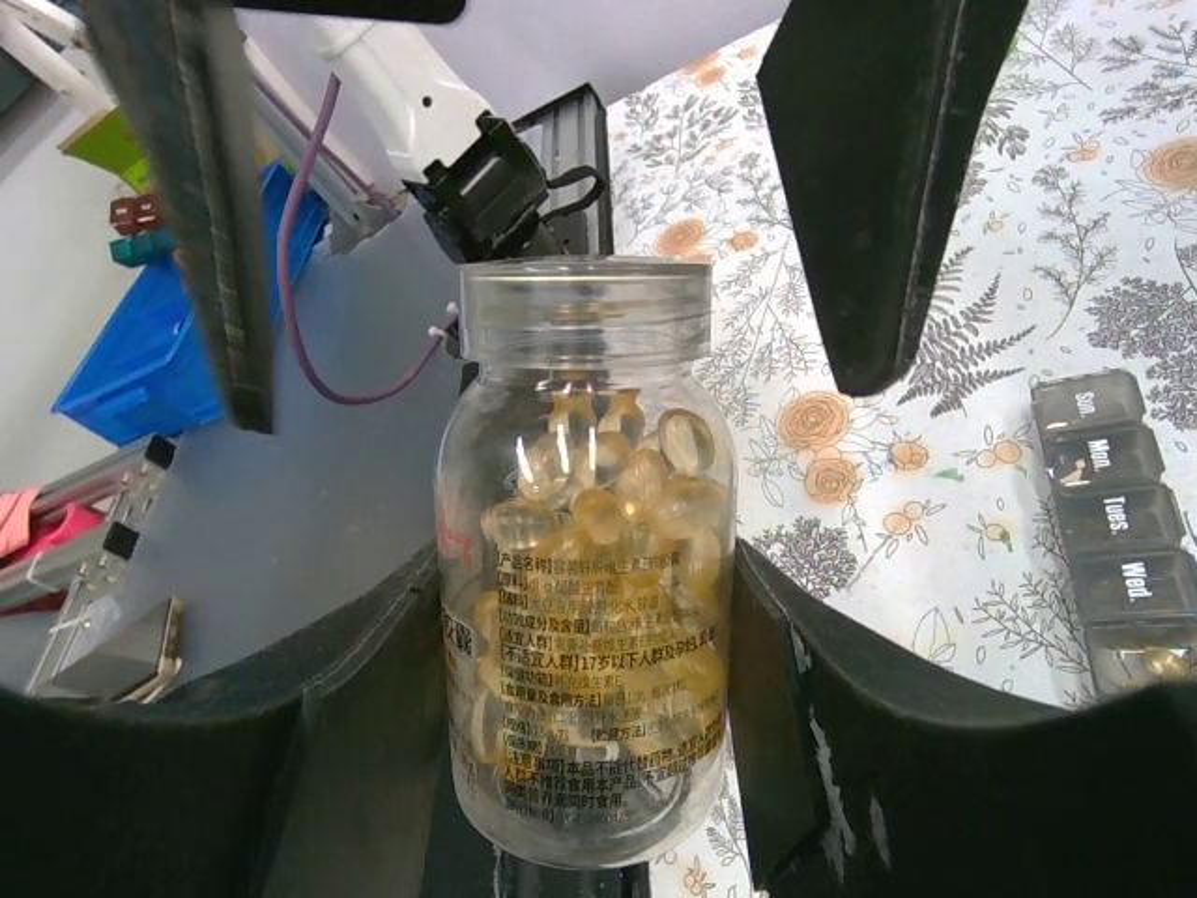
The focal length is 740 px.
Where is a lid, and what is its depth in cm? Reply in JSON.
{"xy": [563, 309], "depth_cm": 10.5}
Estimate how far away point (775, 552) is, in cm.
37.0
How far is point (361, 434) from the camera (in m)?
0.612
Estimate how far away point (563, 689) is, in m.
0.107
